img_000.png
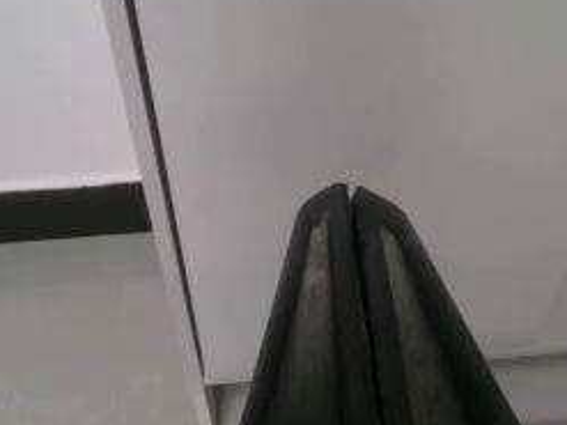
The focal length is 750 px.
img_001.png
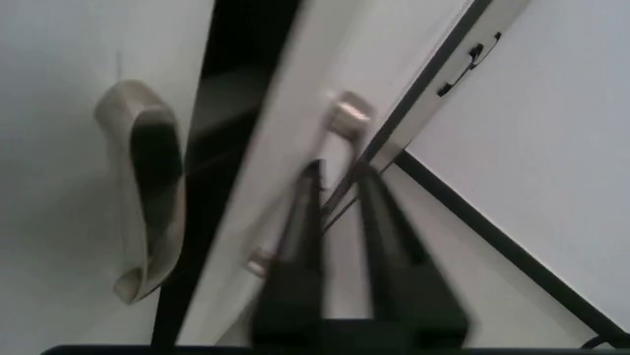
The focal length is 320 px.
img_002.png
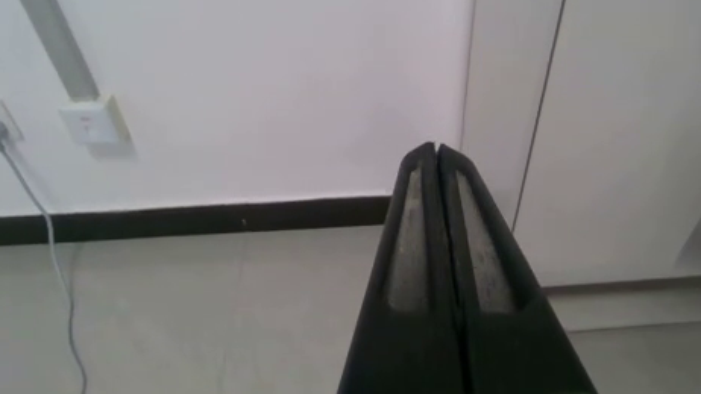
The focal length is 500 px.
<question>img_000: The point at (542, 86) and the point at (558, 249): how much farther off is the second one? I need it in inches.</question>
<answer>3.2in.</answer>
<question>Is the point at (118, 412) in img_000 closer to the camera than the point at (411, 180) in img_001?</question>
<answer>Yep.</answer>
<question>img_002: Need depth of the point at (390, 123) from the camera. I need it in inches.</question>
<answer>26.2in.</answer>
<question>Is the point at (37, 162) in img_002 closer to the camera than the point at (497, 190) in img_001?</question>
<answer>Yep.</answer>
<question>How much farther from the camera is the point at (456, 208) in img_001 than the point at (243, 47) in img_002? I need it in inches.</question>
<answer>17.6in.</answer>
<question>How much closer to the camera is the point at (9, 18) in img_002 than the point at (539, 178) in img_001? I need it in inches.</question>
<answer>11.8in.</answer>
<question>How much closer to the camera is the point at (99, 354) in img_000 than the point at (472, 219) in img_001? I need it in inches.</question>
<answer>17.4in.</answer>
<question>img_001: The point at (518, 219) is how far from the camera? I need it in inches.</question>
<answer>36.6in.</answer>
